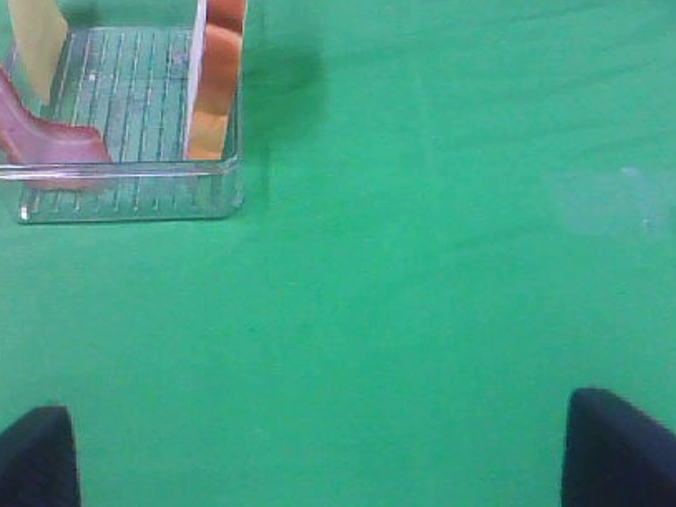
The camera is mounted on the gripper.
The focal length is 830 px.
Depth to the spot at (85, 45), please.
Estimated at 55.1 centimetres.

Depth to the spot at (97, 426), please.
Estimated at 38.0 centimetres.

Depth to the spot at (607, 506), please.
Estimated at 10.8 centimetres.

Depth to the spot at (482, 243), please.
Estimated at 45.7 centimetres.

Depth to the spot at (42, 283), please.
Estimated at 42.8 centimetres.

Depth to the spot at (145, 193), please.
Estimated at 45.6 centimetres.

